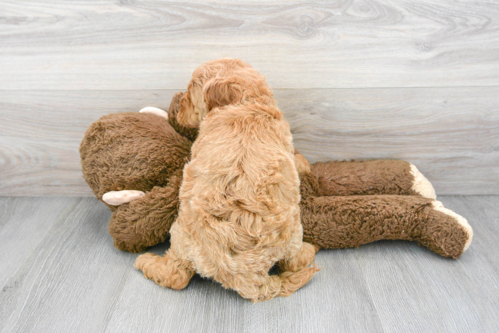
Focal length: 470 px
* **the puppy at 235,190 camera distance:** 0.49 m
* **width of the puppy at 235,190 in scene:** 0.13 m
